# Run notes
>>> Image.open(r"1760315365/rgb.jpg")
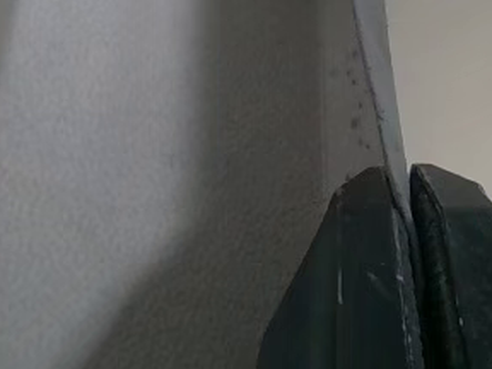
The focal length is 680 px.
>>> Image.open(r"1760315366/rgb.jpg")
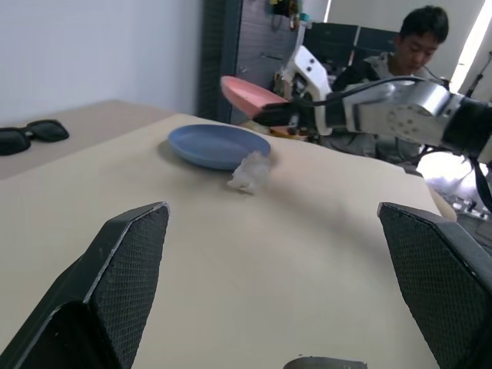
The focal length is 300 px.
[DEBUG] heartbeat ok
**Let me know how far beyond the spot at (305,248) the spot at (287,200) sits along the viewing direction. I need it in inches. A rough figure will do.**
4 inches

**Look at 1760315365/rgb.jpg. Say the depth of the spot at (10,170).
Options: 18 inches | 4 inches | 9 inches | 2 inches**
4 inches

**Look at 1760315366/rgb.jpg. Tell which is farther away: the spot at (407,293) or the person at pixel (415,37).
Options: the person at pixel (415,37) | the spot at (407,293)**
the person at pixel (415,37)

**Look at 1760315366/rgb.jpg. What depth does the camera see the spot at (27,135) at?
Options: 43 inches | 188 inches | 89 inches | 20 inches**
20 inches

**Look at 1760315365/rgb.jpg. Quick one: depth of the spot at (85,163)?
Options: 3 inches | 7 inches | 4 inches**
4 inches

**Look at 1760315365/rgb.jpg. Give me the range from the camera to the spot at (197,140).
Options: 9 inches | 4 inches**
4 inches

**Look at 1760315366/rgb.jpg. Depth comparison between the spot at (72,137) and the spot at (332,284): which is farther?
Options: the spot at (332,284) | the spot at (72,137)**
the spot at (72,137)

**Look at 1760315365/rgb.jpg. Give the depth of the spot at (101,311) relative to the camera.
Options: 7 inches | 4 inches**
4 inches

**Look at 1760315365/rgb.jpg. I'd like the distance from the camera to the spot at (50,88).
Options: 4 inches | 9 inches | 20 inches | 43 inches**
4 inches

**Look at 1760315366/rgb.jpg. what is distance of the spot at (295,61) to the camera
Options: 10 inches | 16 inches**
16 inches

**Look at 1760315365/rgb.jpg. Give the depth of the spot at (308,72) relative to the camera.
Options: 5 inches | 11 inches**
5 inches

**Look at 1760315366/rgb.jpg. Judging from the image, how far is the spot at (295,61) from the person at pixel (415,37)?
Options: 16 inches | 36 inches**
36 inches

